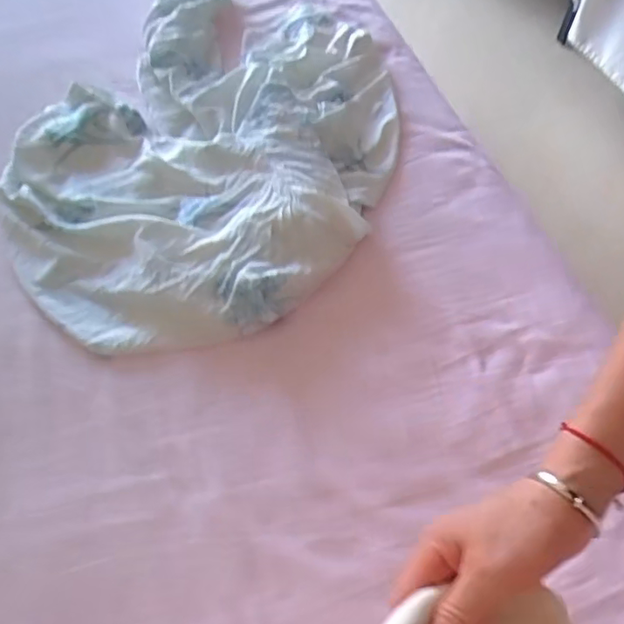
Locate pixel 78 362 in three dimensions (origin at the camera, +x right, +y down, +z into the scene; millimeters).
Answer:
(-221, 48, 550)

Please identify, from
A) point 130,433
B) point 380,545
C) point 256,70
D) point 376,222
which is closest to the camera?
point 380,545

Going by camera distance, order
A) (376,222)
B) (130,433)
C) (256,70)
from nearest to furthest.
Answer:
(130,433), (376,222), (256,70)

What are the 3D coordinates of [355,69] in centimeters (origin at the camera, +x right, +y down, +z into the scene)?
(5.7, -31.8, 75.0)

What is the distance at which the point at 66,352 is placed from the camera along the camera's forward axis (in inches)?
21.82

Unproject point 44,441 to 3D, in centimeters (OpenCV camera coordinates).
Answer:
(-23.7, 11.5, 51.6)

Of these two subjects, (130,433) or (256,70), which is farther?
(256,70)

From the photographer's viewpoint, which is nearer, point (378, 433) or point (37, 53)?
point (378, 433)

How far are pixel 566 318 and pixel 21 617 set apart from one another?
54.9 cm

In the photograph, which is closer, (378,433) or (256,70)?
(378,433)

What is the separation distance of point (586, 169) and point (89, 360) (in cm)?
127.3

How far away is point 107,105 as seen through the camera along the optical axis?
2.263ft

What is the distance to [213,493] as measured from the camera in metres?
0.494

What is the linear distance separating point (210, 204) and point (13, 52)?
408 mm

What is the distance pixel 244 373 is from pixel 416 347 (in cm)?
16.9

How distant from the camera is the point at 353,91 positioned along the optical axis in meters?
0.729

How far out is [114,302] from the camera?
1.886 feet

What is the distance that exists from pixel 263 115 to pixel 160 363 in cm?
31.5

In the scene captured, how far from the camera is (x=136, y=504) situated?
0.490 metres

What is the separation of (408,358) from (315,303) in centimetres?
10.5

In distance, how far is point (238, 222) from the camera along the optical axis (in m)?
0.585

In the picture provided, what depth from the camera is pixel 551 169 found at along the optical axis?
4.571 feet

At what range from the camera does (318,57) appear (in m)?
0.745
